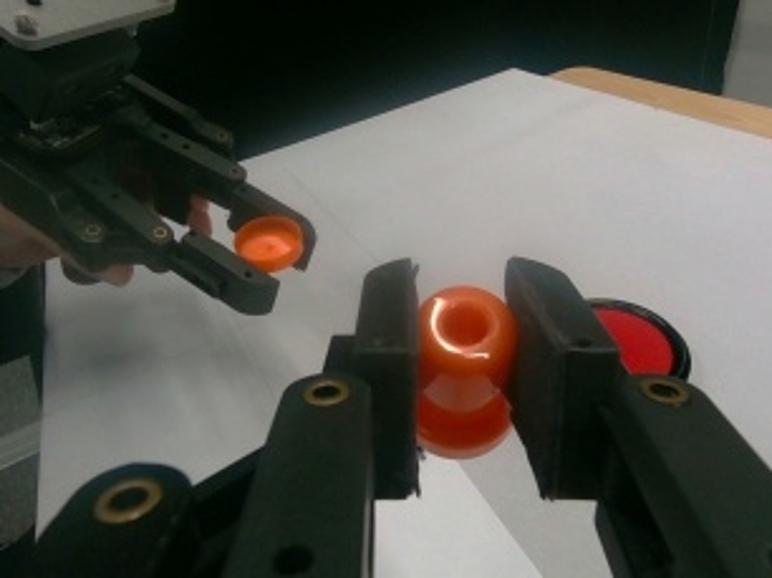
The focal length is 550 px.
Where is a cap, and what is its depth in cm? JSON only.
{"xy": [268, 241], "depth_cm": 21.7}
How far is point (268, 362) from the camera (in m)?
0.289
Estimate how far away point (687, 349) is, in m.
0.233
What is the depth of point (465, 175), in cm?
42.5
